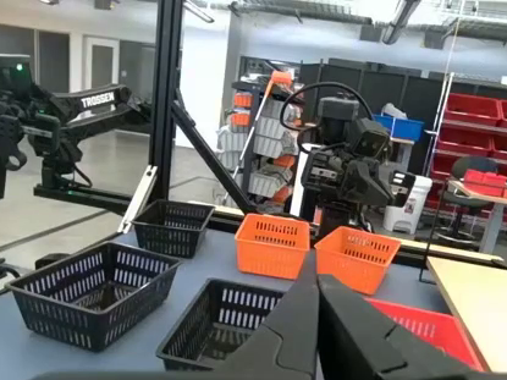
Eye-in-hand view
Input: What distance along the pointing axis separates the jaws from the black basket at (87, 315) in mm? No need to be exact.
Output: 216mm
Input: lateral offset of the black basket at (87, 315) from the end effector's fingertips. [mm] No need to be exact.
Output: left by 186mm
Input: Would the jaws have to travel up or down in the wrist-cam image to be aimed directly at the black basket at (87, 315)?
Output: down
